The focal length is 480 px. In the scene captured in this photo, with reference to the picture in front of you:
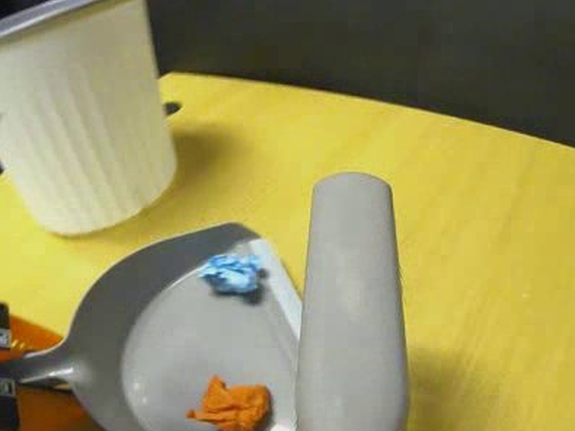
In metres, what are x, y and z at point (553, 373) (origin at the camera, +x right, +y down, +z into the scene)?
(0.223, 0.150, 0.325)

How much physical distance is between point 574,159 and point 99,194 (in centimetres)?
64.7

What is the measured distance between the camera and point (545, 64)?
22.17 inches

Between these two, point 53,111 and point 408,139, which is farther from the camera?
point 408,139

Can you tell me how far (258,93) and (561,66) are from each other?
1.733ft

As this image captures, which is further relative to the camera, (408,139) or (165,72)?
(165,72)

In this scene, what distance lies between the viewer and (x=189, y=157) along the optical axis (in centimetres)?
67.4

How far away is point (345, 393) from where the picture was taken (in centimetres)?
12.2

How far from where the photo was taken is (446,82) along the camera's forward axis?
67.4cm

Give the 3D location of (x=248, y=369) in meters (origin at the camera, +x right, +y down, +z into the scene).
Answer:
(-0.033, 0.134, 0.344)

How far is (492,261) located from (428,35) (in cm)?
41.8

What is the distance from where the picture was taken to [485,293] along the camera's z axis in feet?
1.34

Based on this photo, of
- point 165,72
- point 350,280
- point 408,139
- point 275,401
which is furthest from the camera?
point 165,72

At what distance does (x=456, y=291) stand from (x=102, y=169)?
41.6cm

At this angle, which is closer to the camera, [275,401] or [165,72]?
[275,401]

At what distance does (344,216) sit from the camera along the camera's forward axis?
0.544 feet

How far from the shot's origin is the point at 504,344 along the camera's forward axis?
359 millimetres

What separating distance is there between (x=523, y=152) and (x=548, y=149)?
48 mm

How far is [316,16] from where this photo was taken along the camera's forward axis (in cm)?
72.1

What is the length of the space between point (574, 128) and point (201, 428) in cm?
66.7

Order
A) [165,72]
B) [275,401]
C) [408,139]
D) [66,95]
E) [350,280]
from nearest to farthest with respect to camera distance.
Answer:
[350,280], [275,401], [66,95], [408,139], [165,72]

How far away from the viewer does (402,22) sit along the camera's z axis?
25.54 inches

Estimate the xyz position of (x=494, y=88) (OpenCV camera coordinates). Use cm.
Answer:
(30.7, -22.8, 63.6)
